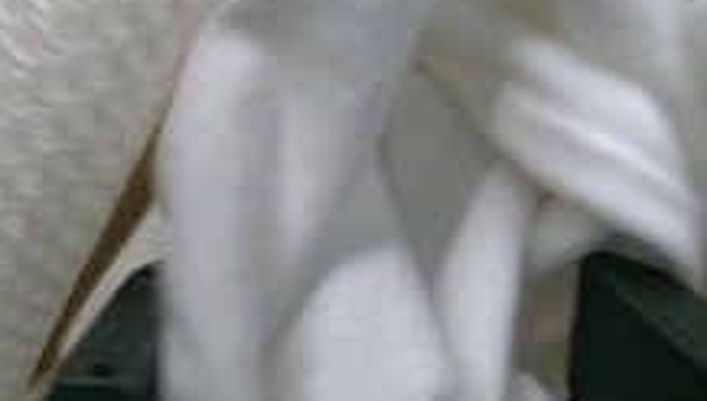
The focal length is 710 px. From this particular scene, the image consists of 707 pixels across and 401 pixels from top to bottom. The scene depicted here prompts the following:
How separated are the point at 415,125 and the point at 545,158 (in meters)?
0.02

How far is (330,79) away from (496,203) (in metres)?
0.03

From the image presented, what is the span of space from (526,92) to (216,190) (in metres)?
0.04

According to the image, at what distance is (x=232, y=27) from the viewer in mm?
77

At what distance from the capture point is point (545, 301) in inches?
3.74

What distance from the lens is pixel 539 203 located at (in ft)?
0.30

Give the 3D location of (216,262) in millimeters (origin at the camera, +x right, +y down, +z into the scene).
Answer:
(-15, 7, 74)

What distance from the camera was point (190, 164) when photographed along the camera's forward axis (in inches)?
2.94

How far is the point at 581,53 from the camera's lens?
0.288ft

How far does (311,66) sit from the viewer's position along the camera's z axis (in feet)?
0.26

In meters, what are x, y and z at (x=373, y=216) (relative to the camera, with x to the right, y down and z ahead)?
(0.002, 0.002, 0.083)

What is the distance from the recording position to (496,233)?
89mm

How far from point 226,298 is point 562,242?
4.3 centimetres

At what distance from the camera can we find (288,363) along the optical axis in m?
0.08

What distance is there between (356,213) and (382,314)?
0.01 metres

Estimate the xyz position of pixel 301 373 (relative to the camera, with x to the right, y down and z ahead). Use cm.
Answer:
(-0.6, 1.9, 7.6)

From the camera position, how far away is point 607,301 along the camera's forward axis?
0.09 metres

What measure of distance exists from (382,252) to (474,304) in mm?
14
